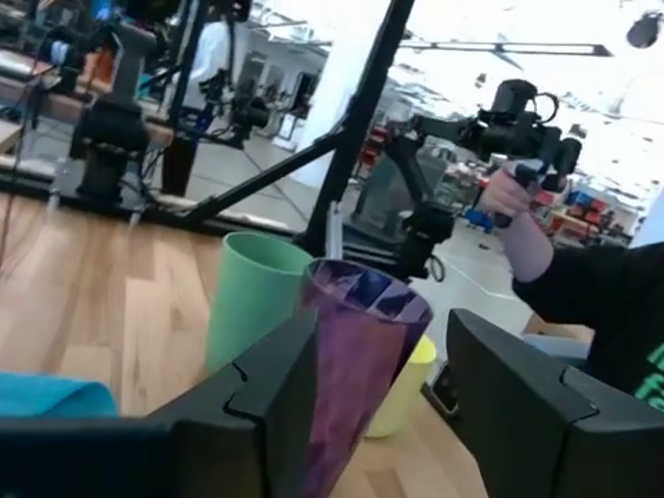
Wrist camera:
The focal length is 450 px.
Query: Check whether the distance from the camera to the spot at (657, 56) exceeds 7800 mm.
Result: no
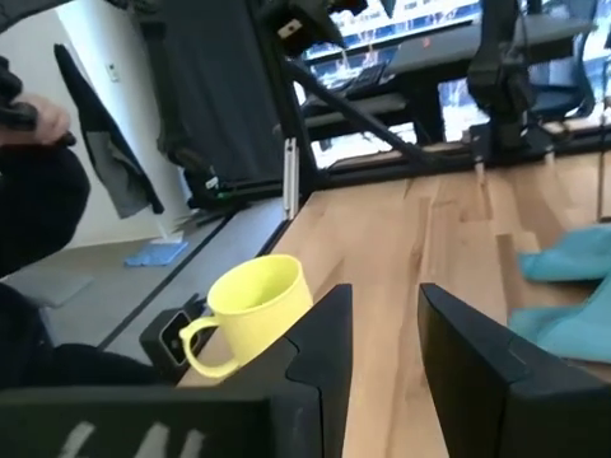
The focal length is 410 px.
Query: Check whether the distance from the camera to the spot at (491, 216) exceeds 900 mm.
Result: no
